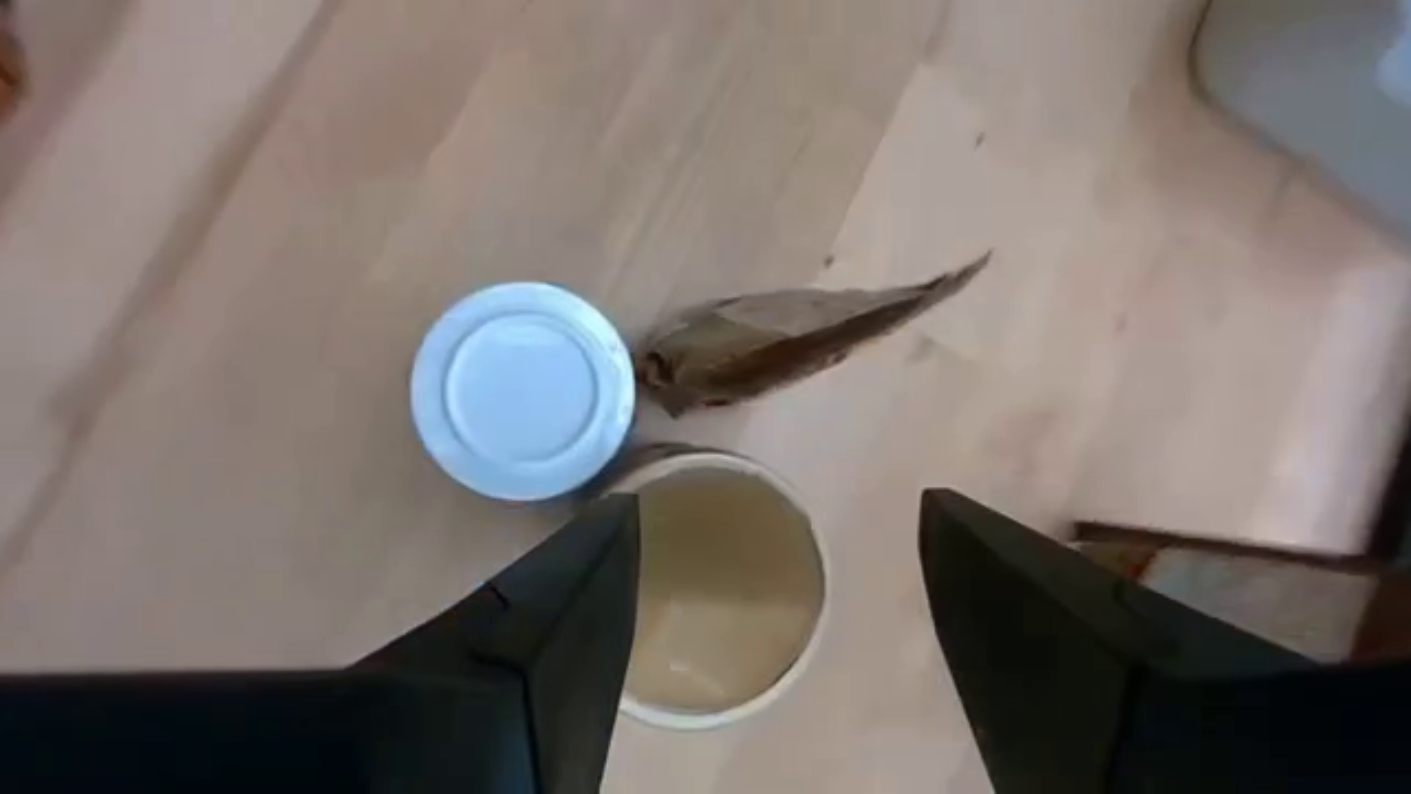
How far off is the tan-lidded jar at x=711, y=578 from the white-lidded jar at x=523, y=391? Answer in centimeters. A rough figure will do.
6 cm
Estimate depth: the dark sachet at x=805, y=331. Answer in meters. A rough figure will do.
0.16 m
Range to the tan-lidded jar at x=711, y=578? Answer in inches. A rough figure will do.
6 in
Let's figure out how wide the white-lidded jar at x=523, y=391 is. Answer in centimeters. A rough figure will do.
4 cm
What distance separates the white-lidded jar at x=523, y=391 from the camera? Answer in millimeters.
142 mm
